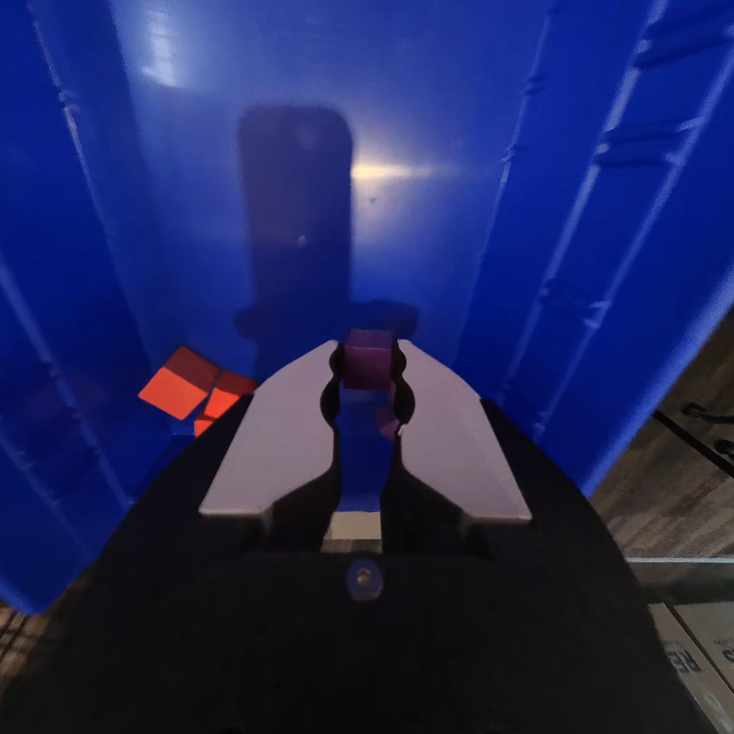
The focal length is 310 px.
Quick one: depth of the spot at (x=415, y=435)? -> That's 3.2 in.
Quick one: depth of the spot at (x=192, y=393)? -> That's 6.4 in.
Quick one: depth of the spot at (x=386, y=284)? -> That's 6.6 in.
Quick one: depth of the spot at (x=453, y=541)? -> That's 2.3 in.
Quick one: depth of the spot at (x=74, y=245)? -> That's 5.0 in.
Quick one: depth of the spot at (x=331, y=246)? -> That's 6.1 in.
